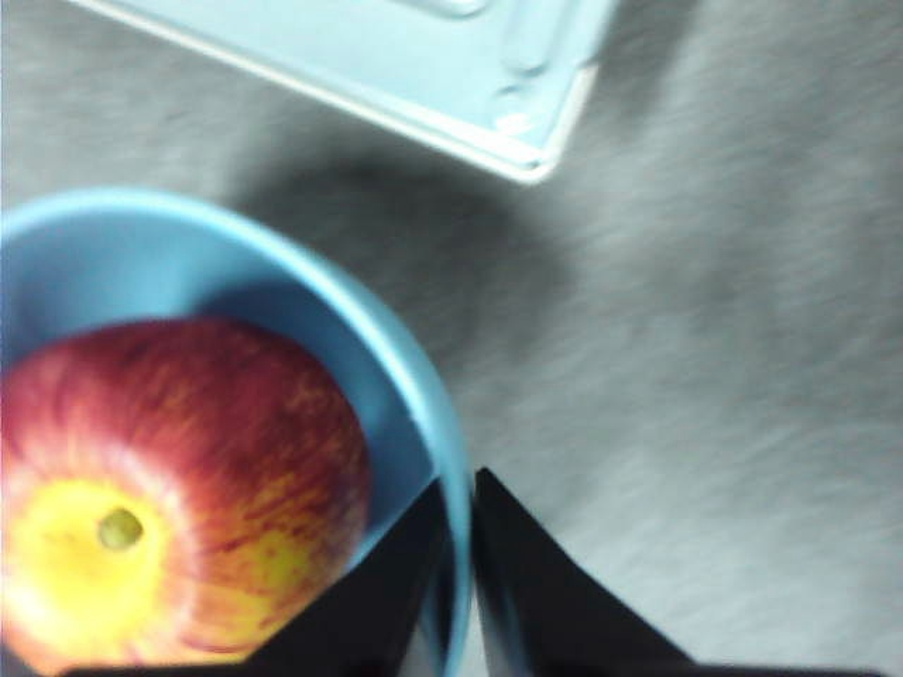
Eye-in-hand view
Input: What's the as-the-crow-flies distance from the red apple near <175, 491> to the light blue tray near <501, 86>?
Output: 8.1 cm
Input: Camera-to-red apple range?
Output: 9.8 cm
